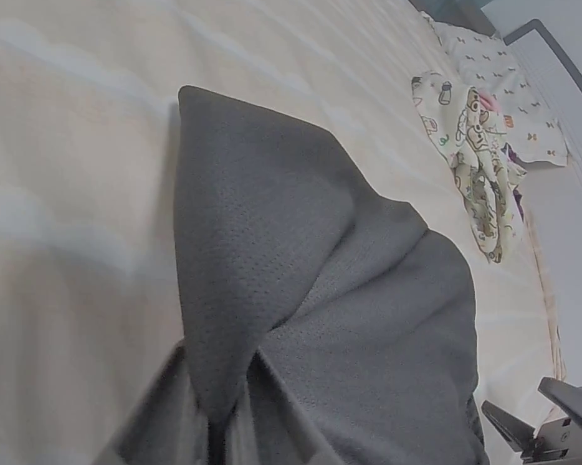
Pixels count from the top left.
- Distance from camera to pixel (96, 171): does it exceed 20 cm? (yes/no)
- No.
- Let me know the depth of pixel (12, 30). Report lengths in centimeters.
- 8.4 cm.
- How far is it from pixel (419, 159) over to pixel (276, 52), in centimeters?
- 22.9 cm.
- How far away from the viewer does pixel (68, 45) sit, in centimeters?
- 10.3 cm.
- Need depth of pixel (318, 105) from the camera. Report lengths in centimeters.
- 23.9 cm.
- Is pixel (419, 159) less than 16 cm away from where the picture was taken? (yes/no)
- No.
